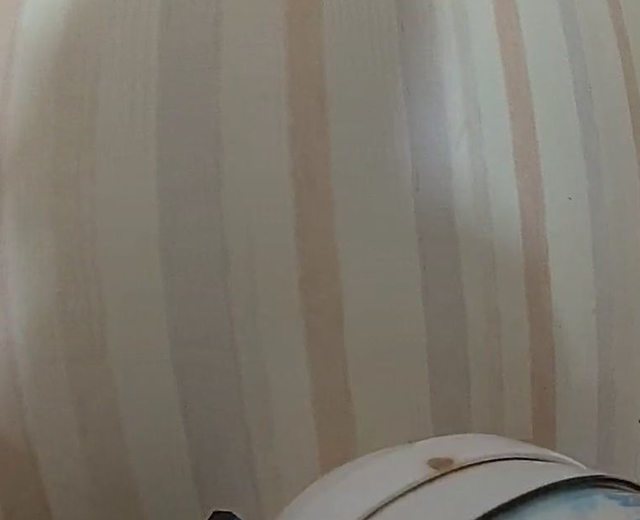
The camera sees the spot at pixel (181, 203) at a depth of 129 mm.
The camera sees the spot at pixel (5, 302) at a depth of 111 mm.
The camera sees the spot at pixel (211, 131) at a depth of 133 mm.
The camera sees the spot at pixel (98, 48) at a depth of 123 mm.
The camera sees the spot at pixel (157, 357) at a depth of 124 mm.
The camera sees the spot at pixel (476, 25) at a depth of 168 mm.
